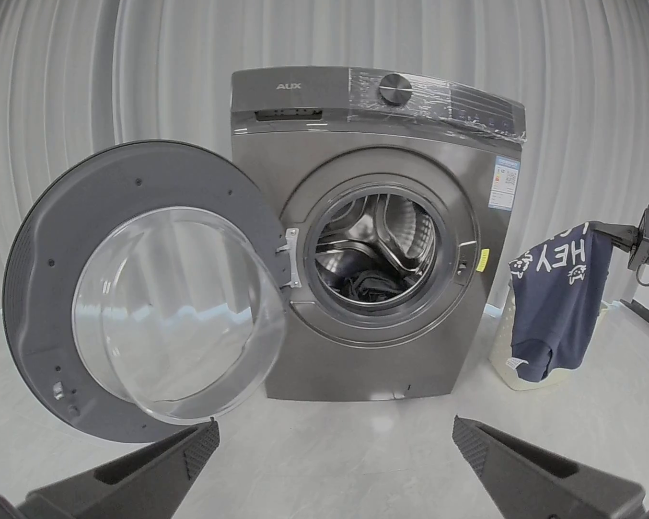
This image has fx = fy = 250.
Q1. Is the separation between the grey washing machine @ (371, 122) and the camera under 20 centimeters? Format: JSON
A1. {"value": false}

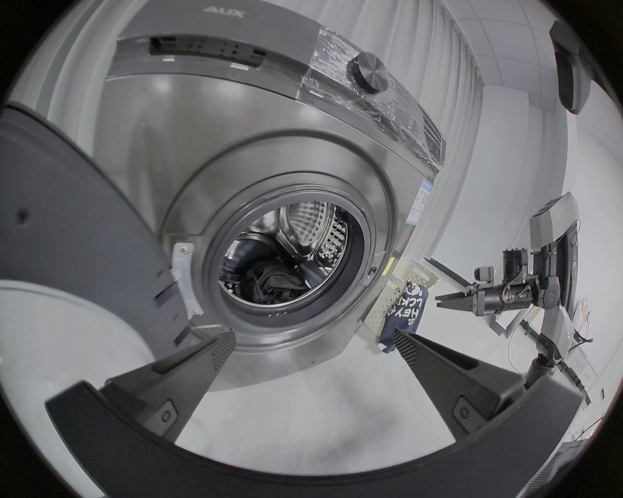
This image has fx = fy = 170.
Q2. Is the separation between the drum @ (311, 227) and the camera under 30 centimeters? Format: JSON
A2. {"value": false}

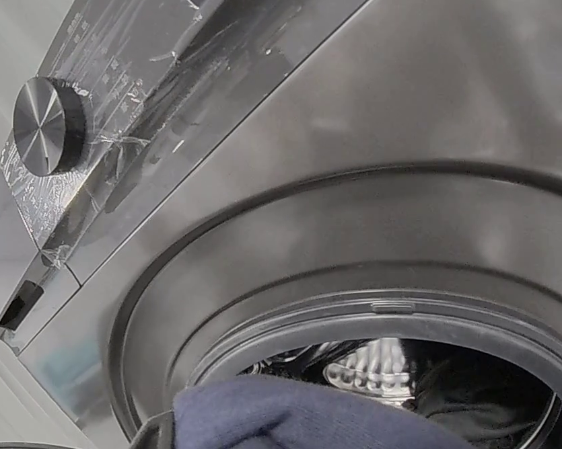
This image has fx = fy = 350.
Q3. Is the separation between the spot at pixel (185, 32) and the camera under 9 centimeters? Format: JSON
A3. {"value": false}

